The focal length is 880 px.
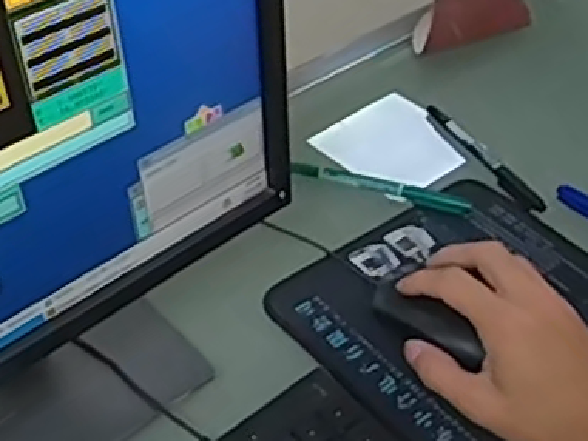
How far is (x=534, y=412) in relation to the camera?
0.47 metres

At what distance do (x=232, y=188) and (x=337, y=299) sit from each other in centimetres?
12.3

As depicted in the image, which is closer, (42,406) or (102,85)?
(102,85)

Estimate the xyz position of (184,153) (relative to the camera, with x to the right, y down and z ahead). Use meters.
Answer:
(-0.057, -0.035, 0.454)

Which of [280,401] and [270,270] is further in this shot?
[270,270]

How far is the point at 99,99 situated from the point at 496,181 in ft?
1.21

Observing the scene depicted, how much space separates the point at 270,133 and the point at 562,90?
0.46 meters

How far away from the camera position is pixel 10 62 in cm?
35.7

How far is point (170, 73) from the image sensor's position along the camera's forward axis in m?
0.42

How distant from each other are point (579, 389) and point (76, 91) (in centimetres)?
29.8

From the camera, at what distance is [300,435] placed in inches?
18.53

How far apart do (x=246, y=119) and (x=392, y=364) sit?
6.95 inches

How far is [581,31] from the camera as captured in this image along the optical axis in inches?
33.11

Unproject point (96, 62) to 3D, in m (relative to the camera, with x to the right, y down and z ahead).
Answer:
(-0.087, -0.070, 0.389)

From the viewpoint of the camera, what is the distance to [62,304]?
1.435 feet

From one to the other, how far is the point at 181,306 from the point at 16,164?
198mm

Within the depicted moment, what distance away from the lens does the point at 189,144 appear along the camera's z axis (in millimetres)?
453

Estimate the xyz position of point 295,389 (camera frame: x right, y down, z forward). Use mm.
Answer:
(1, 96, 495)

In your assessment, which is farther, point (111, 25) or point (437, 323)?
point (437, 323)

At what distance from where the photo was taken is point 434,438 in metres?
0.49

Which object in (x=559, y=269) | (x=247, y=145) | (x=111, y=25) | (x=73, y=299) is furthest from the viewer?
(x=559, y=269)

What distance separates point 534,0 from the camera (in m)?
0.84

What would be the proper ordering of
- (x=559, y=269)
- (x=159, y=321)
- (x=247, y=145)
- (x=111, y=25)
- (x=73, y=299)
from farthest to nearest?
(x=559, y=269), (x=159, y=321), (x=247, y=145), (x=73, y=299), (x=111, y=25)
